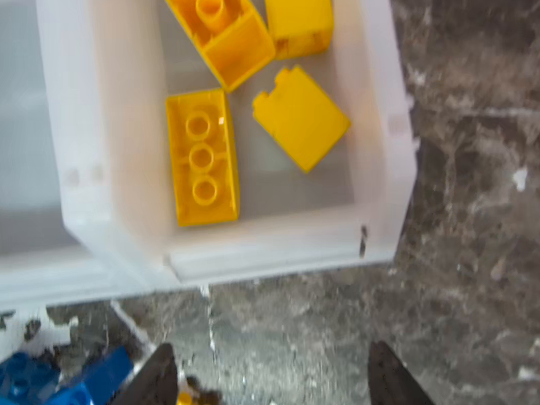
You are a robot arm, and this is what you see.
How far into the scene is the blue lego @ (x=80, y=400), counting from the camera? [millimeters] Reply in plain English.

From the viewpoint of this photo, the blue lego @ (x=80, y=400) is 170 mm away.

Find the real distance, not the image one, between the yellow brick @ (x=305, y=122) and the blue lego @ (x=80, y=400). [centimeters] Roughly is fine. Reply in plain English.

In the real scene, the yellow brick @ (x=305, y=122) and the blue lego @ (x=80, y=400) are separated by 17 cm, point to point.

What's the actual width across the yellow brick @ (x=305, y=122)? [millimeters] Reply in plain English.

The width of the yellow brick @ (x=305, y=122) is 38 mm.

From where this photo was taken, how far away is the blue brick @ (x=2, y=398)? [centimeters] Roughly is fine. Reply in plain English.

The blue brick @ (x=2, y=398) sits 18 cm from the camera.

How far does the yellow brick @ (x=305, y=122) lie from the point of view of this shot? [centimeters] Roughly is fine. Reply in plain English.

The estimated depth of the yellow brick @ (x=305, y=122) from the camera is 17 cm.

